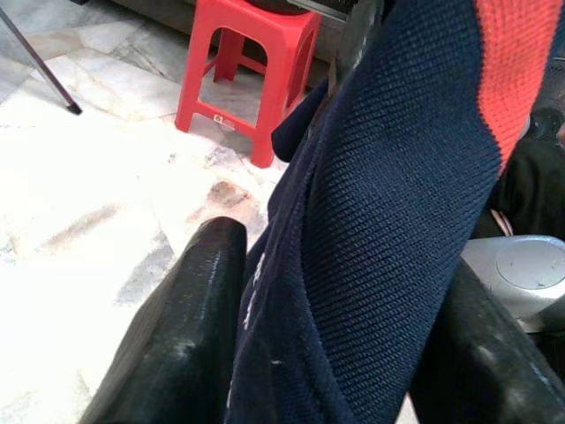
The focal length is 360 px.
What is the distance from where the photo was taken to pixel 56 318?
0.747 metres

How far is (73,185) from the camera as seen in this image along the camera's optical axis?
3.037ft

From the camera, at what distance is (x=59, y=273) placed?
798mm

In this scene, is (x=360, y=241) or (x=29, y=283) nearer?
(x=360, y=241)

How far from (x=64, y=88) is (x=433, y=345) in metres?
1.221

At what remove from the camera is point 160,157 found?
1.055 m

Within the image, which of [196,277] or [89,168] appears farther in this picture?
[89,168]

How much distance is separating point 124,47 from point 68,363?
3.524 feet

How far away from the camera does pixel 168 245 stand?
0.909m

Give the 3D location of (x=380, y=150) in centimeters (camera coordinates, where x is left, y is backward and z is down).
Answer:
(-1.6, -5.9, -1.0)

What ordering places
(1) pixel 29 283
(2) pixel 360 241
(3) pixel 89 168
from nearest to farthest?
(2) pixel 360 241 → (1) pixel 29 283 → (3) pixel 89 168

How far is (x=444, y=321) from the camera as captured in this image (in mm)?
61

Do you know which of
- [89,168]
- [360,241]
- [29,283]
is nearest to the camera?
[360,241]

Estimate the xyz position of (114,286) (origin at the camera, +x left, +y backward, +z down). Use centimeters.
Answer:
(40.0, -81.5, 17.5)

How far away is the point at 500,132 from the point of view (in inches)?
2.43

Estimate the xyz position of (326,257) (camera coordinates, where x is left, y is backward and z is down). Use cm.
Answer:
(-0.7, -6.0, 0.8)

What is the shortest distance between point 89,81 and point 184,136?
36.3cm

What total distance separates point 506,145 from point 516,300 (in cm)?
27.8

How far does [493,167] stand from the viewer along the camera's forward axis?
0.208 ft

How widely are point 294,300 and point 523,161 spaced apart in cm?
61.3

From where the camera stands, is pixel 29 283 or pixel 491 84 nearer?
pixel 491 84

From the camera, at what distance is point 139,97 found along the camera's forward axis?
116.4 cm

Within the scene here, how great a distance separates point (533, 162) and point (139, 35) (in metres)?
1.362
